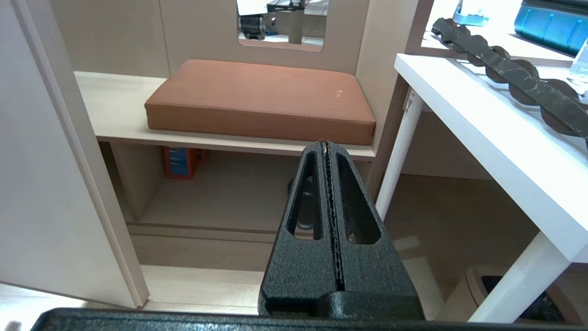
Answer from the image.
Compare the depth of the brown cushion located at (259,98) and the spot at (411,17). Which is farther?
The brown cushion located at (259,98), it's more distant.

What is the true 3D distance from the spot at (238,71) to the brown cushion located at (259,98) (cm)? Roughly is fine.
Close to 26 centimeters.

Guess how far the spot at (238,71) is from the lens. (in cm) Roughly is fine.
It's roughly 113 centimeters from the lens.

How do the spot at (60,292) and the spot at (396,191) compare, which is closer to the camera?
The spot at (60,292) is the nearer one.

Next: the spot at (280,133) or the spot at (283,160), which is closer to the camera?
The spot at (280,133) is in front.

